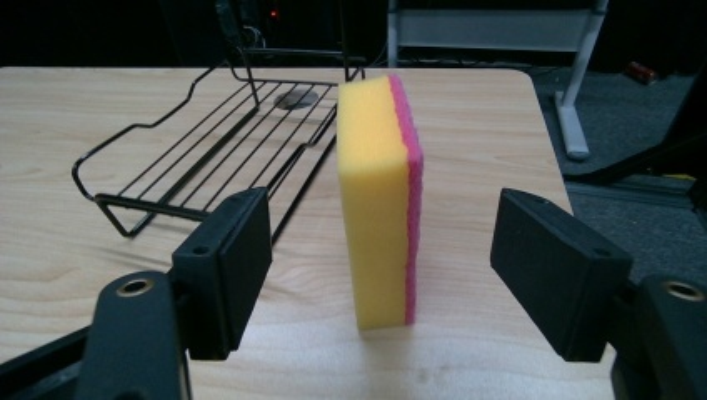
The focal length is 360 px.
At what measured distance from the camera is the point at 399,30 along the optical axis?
4.808ft

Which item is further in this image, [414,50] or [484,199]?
[414,50]

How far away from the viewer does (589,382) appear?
16.5 centimetres

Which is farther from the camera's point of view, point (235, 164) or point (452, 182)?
point (235, 164)

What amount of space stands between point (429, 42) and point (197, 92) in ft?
4.12

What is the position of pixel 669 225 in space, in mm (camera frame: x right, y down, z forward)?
(907, 75, 1030)

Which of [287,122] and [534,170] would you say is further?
[287,122]

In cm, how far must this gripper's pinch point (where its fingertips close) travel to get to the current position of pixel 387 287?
6.4

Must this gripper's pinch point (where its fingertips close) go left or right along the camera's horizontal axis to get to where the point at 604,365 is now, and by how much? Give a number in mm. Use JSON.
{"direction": "right", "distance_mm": 110}

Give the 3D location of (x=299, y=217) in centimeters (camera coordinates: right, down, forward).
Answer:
(-3.8, 1.3, 26.0)

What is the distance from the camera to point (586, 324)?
0.07 m

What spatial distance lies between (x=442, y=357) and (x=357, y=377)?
0.04 m

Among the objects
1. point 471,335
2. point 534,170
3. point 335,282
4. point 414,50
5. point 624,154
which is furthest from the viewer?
point 414,50

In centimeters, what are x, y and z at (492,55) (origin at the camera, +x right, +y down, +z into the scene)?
(69.3, -71.3, 178.7)

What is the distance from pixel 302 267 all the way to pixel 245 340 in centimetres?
5.4

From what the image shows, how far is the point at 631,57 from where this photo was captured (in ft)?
5.87

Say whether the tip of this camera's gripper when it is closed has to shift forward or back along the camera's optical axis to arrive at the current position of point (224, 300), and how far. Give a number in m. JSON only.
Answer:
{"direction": "back", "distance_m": 0.045}

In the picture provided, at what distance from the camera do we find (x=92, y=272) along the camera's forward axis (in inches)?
9.44

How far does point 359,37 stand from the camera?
1885 millimetres

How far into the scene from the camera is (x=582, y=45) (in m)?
1.27

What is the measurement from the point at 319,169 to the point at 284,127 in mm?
83

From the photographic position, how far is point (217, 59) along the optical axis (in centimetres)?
154.7

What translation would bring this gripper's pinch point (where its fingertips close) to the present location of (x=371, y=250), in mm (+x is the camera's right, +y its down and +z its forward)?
(-1, 14, 35)

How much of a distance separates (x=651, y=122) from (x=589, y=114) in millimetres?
226

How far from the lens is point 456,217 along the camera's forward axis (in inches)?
9.74

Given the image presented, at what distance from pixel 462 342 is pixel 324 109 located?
0.890ft

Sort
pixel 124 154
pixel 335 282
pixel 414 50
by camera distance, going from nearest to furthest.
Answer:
1. pixel 335 282
2. pixel 124 154
3. pixel 414 50
